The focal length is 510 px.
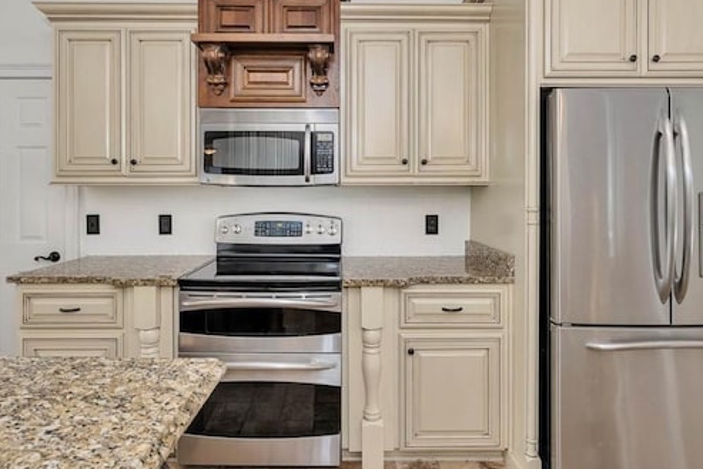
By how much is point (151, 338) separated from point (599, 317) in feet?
6.14

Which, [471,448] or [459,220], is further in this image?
[459,220]

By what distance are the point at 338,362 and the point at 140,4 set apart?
196 centimetres

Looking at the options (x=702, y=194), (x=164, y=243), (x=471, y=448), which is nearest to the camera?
(x=702, y=194)

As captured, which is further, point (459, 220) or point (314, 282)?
point (459, 220)

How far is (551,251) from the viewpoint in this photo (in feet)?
6.82

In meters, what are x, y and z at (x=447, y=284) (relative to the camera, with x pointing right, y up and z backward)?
(0.43, -0.22, -2.31)

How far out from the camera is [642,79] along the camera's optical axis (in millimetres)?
2102

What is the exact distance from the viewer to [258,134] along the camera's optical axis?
2.60 metres

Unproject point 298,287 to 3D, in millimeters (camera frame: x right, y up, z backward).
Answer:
(-232, -231, -2276)

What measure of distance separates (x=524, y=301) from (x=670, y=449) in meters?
0.79

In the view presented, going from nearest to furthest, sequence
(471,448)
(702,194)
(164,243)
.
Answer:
(702,194)
(471,448)
(164,243)

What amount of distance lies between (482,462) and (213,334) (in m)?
1.37

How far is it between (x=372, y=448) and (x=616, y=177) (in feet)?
5.01

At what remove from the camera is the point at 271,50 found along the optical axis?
8.44ft

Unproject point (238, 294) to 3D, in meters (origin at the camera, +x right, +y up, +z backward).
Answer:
(-0.49, -0.26, -2.27)

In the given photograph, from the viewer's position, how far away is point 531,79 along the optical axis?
2.07 meters

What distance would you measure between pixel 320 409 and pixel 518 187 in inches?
51.2

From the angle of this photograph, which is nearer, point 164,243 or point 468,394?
point 468,394

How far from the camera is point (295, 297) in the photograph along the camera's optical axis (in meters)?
2.27

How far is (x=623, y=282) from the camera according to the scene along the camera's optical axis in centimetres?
202

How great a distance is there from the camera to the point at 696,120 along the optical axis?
1.98 meters

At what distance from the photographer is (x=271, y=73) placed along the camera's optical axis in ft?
8.52
